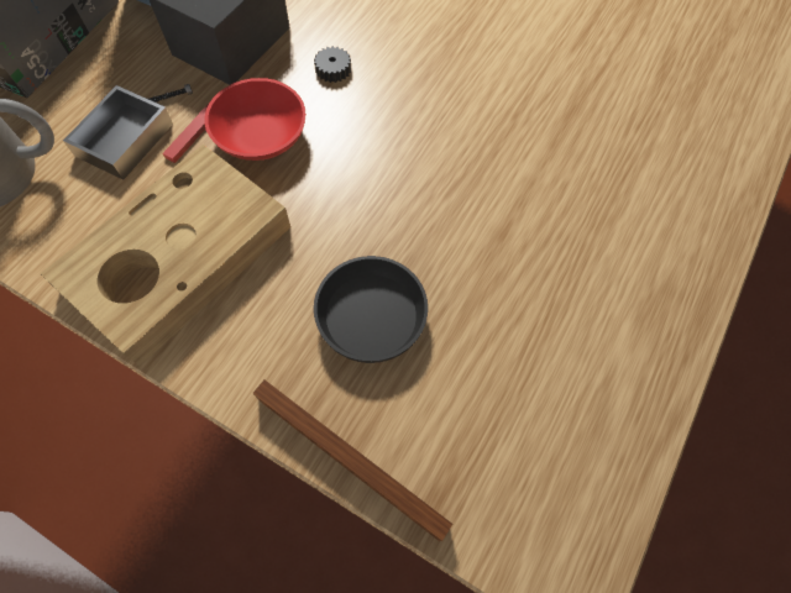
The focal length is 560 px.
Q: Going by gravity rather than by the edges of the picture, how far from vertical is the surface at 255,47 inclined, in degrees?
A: 0°
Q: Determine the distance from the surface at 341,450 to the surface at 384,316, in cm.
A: 11 centimeters
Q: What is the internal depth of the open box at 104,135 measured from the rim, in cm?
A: 2 centimeters
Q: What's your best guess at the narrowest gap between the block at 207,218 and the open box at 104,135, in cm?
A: 5 centimeters
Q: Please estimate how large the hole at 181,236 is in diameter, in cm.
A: 2 centimeters
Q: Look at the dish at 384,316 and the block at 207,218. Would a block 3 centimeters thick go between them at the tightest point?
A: yes
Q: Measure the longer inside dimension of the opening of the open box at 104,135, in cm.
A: 6 centimeters
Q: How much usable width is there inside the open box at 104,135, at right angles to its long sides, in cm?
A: 5 centimeters
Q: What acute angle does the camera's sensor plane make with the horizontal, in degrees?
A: 25°
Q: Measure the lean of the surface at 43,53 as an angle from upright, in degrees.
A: 0°
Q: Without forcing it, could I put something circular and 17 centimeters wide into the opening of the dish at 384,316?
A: no
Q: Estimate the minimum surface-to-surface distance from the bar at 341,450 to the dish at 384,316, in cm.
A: 5 centimeters
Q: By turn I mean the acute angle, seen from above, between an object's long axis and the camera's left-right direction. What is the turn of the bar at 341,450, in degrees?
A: 36°
